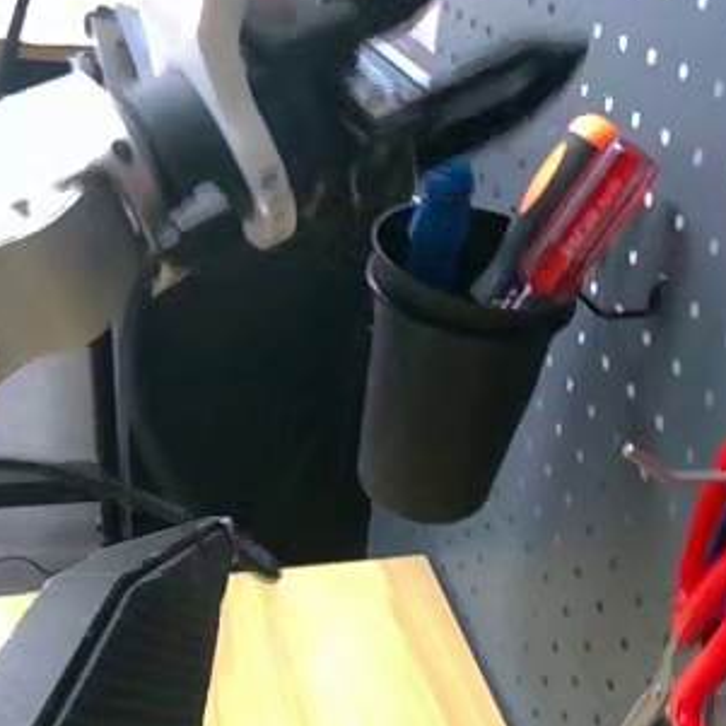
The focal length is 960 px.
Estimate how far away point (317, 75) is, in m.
0.263
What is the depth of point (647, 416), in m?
0.369
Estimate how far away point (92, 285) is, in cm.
25.5
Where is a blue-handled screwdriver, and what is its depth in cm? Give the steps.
Position in the image: (435, 220)
Edge pixels: (412, 216), (471, 228)
Size in the image = √((471 − 412)² + (228 − 216)²) = 60 px
True size ≈ 2.2 cm
Distance from the camera = focal length × true size / size in the image = 960 × 2.2 / 60 = 35.2 cm
